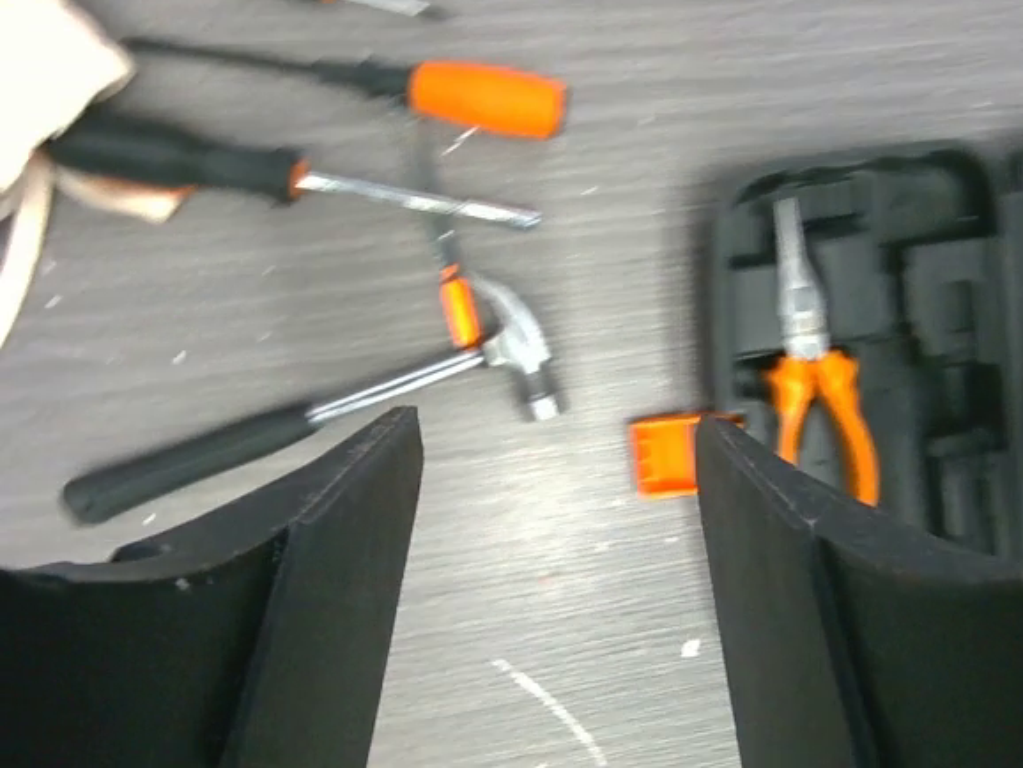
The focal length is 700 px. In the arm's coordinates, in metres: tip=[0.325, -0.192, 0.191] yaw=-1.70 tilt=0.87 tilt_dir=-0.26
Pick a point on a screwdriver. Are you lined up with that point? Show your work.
Screwdriver: at (112, 144)
Where the gripper would land if lowered vertically: (501, 373)
Error right in the image ≈ -0.153 m
Error up in the image ≈ 0.090 m
Image right, in the arm's axes = (cos(yaw), sin(yaw)) = (cos(-1.70), sin(-1.70)) = (-0.129, -0.992)
Image up, in the arm's axes = (-sin(yaw), cos(yaw)) = (0.992, -0.129)
Move = error right × image right + error up × image up = -0.153 × (-0.129, -0.992) + 0.090 × (0.992, -0.129) = (0.109, 0.140) m
New position = tip + move = (0.325, -0.192) + (0.109, 0.140) = (0.434, -0.052) m
Length of the move = √(0.109² + 0.140²) = 0.177 m
Lined up (within 0.02 m)? 0.177 ≥ 0.02, so no
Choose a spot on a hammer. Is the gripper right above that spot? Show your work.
Hammer: at (115, 489)
Where the gripper would land if lowered vertically: (501, 373)
Error right in the image ≈ -0.163 m
Error up in the image ≈ -0.048 m
Image right, in the arm's axes = (cos(yaw), sin(yaw)) = (cos(-1.70), sin(-1.70)) = (-0.129, -0.992)
Image up, in the arm's axes = (-sin(yaw), cos(yaw)) = (0.992, -0.129)
Move = error right × image right + error up × image up = -0.163 × (-0.129, -0.992) + (-0.048) × (0.992, -0.129) = (-0.027, 0.168) m
New position = tip + move = (0.325, -0.192) + (-0.027, 0.168) = (0.298, -0.024) m
Length of the move = √((-0.027)² + 0.168²) = 0.170 m
Lined up (within 0.02 m)? 0.170 ≥ 0.02, so no
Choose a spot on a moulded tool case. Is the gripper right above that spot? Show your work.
Moulded tool case: at (974, 264)
Where the gripper would land if lowered vertically: (501, 373)
Error right in the image ≈ 0.217 m
Error up in the image ≈ 0.053 m
Image right, in the arm's axes = (cos(yaw), sin(yaw)) = (cos(-1.70), sin(-1.70)) = (-0.129, -0.992)
Image up, in the arm's axes = (-sin(yaw), cos(yaw)) = (0.992, -0.129)
Move = error right × image right + error up × image up = 0.217 × (-0.129, -0.992) + 0.053 × (0.992, -0.129) = (0.025, -0.222) m
New position = tip + move = (0.325, -0.192) + (0.025, -0.222) = (0.350, -0.414) m
Length of the move = √(0.025² + (-0.222)²) = 0.223 m
Lined up (within 0.02 m)? 0.223 ≥ 0.02, so no
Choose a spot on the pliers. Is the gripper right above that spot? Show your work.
Pliers: at (811, 370)
Where the gripper would land if lowered vertically: (501, 373)
Error right in the image ≈ 0.139 m
Error up in the image ≈ 0.003 m
Image right, in the arm's axes = (cos(yaw), sin(yaw)) = (cos(-1.70), sin(-1.70)) = (-0.129, -0.992)
Image up, in the arm's axes = (-sin(yaw), cos(yaw)) = (0.992, -0.129)
Move = error right × image right + error up × image up = 0.139 × (-0.129, -0.992) + 0.003 × (0.992, -0.129) = (-0.015, -0.138) m
New position = tip + move = (0.325, -0.192) + (-0.015, -0.138) = (0.310, -0.330) m
Length of the move = √((-0.015)² + (-0.138)²) = 0.139 m
Lined up (within 0.02 m)? 0.139 ≥ 0.02, so no
